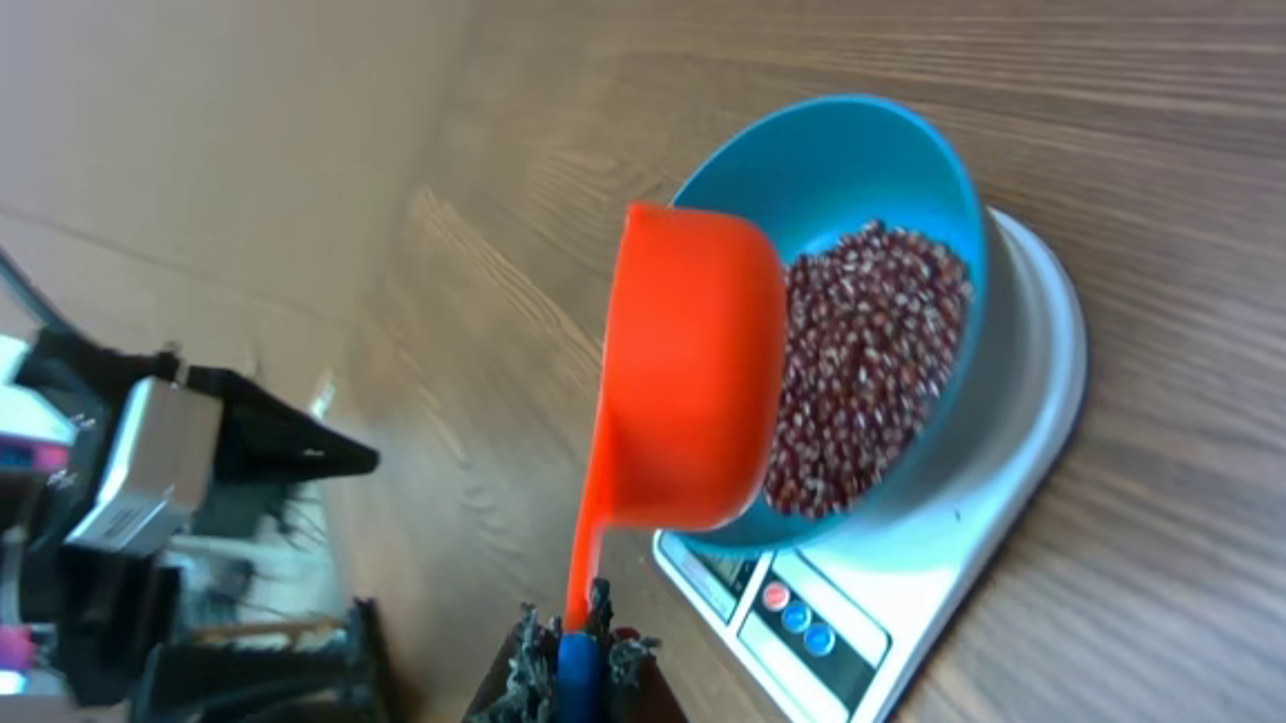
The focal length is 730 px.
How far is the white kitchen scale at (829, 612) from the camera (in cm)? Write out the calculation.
Actual size ≈ 19.6 cm
Edge pixels: (742, 661), (1084, 331)
Size in pixels = sqrt((1084 - 742)^2 + (661 - 331)^2) = 475 px
Depth = focal length * actual size / size in pixels = 730 * 19.6 / 475 = 30.1 cm
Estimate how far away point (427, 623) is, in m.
0.63
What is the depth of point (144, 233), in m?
0.82
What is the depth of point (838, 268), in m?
0.31
